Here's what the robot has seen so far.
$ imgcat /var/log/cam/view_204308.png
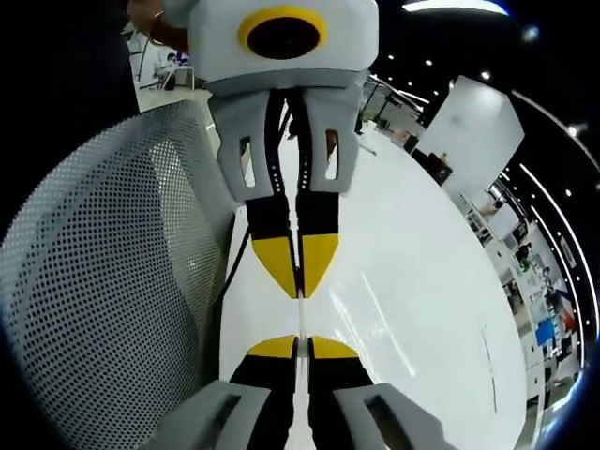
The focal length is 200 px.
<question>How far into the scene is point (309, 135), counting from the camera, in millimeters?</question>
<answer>The distance between the lens and point (309, 135) is 94 millimeters.</answer>
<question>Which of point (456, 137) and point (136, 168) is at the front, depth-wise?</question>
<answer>Looking at point (456, 137) and point (136, 168), what sits nearer the lens is point (136, 168).</answer>
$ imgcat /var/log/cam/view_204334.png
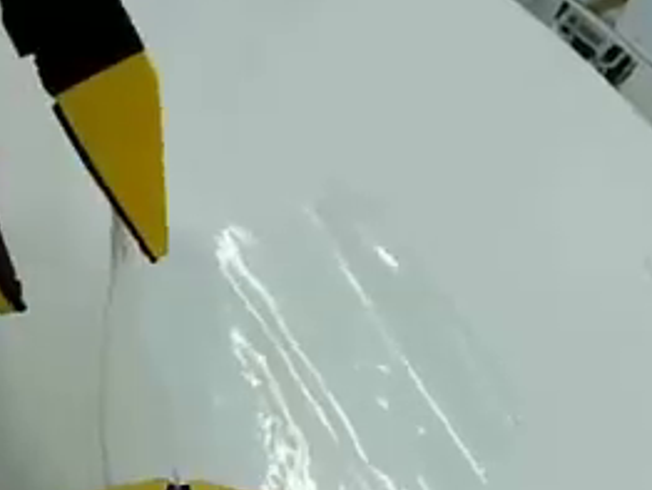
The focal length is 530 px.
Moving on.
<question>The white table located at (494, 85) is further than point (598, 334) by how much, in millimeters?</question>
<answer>Measured from the camera, the white table located at (494, 85) sits behind point (598, 334) by 245 millimeters.</answer>
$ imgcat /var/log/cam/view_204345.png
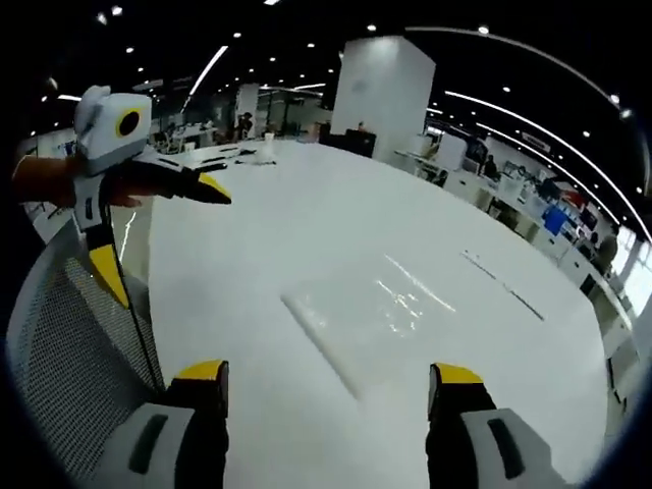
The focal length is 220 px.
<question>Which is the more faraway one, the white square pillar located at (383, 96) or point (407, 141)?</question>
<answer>Looking at the white square pillar located at (383, 96) and point (407, 141), the one further back is point (407, 141).</answer>
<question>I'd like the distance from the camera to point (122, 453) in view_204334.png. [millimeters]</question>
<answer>Relative to the camera, point (122, 453) in view_204334.png sits at a depth of 169 millimeters.</answer>
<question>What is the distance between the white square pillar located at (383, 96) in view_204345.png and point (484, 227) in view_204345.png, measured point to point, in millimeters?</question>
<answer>From the white square pillar located at (383, 96) in view_204345.png to point (484, 227) in view_204345.png it is 2180 millimeters.</answer>
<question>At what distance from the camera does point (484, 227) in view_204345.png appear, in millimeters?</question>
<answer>The depth of point (484, 227) in view_204345.png is 643 millimeters.</answer>
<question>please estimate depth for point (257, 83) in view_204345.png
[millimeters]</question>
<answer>Looking through the camera, point (257, 83) in view_204345.png is about 4009 millimeters away.</answer>
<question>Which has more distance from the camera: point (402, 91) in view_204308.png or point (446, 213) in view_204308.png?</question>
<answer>Between point (446, 213) in view_204308.png and point (402, 91) in view_204308.png, the greater distance from the camera belongs to point (402, 91) in view_204308.png.</answer>
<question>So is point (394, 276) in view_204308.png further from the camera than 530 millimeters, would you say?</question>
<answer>No.</answer>
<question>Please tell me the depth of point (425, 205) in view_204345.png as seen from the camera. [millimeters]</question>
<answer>Relative to the camera, point (425, 205) in view_204345.png sits at a depth of 681 millimeters.</answer>
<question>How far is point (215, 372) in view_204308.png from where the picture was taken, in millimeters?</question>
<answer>Seen from the camera, point (215, 372) in view_204308.png lies at a depth of 144 millimeters.</answer>
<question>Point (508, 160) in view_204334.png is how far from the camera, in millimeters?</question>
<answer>The range from the camera to point (508, 160) in view_204334.png is 471 millimeters.</answer>
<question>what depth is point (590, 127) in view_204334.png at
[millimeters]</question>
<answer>Along the camera's viewing axis, point (590, 127) in view_204334.png is 695 millimeters out.</answer>
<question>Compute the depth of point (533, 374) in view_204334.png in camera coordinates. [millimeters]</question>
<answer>The camera sees point (533, 374) in view_204334.png at a depth of 297 millimeters.</answer>
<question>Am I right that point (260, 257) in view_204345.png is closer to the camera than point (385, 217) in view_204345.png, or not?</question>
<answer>Yes.</answer>
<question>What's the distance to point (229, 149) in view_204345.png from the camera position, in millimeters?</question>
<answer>Relative to the camera, point (229, 149) in view_204345.png sits at a depth of 1065 millimeters.</answer>
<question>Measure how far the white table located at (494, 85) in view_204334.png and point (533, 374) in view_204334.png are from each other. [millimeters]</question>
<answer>As the crow flies, the white table located at (494, 85) in view_204334.png to point (533, 374) in view_204334.png is 411 millimeters.</answer>
